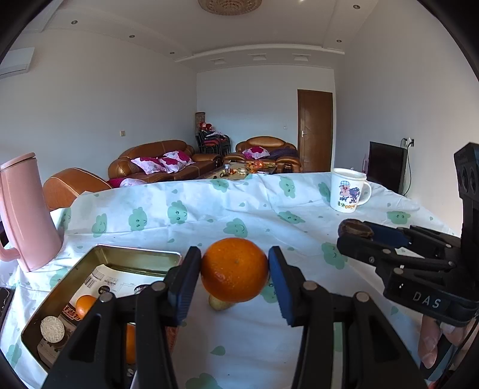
<question>Tell me the width of the orange in the real world. Measure in cm. Round it.</question>
<answer>Around 5 centimeters</answer>
<question>Can you see whether the tablecloth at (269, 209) or the orange is farther from the camera?</question>
<answer>The tablecloth</answer>
